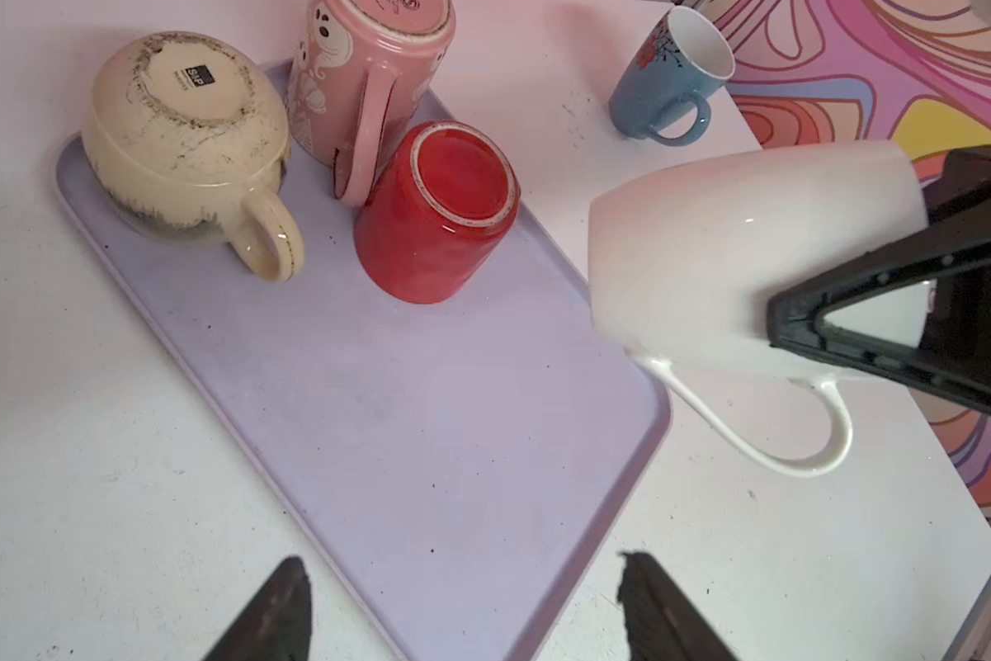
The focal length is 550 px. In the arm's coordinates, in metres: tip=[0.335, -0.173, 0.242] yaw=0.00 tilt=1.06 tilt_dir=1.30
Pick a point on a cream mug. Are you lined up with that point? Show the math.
Cream mug: pixel (185, 127)
Where the gripper would land if lowered vertically: (258, 620)
Gap right in the image ≈ -0.080 m
Gap up in the image ≈ 0.188 m
Image right, in the arm's axes = (cos(yaw), sin(yaw)) = (cos(0.00), sin(0.00)) = (1.000, 0.000)
Image up, in the arm's axes = (-sin(yaw), cos(yaw)) = (0.000, 1.000)
Move = gap right * image right + gap up * image up = -0.080 * (1.000, 0.000) + 0.188 * (0.000, 1.000) = (-0.080, 0.188) m
Goal = tip + move = (0.335, -0.173) + (-0.080, 0.188) = (0.255, 0.015) m
Length of the move = sqrt((-0.080)^2 + 0.188^2) = 0.204 m
Lined up (within 0.02 m)? 0.204 >= 0.02, so no
